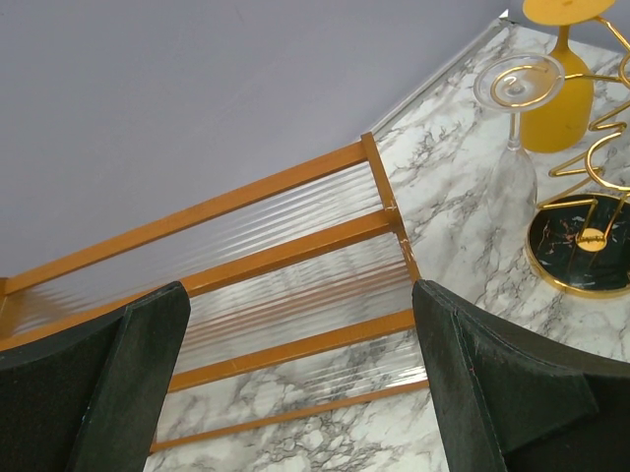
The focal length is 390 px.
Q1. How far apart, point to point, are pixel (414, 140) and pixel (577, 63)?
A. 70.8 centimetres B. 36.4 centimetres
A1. B

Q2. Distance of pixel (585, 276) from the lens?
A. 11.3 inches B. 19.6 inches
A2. B

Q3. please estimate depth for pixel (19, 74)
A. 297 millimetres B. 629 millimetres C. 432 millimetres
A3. C

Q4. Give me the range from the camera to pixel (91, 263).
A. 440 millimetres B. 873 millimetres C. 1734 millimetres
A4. A

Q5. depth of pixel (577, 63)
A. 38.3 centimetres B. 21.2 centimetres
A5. A

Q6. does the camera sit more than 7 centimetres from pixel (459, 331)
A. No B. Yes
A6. B

